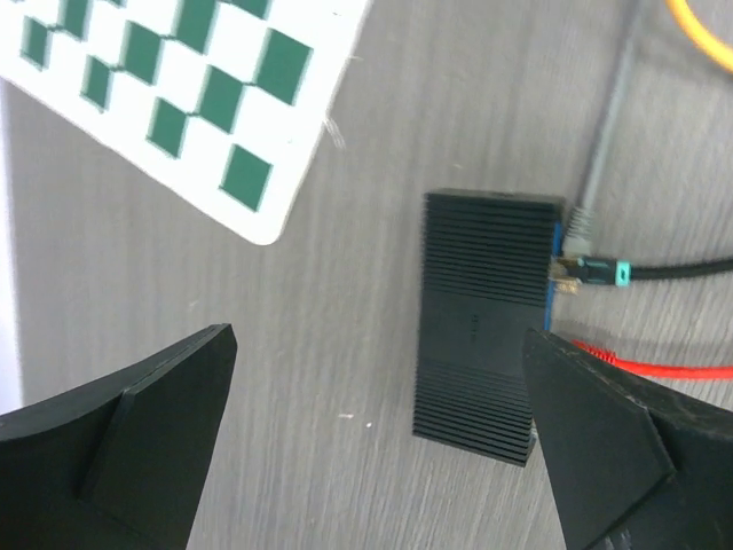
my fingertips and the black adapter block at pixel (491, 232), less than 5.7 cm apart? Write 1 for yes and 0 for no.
0

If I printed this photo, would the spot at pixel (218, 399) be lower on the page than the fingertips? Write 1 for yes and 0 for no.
1

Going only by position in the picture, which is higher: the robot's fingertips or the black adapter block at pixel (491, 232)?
the black adapter block at pixel (491, 232)

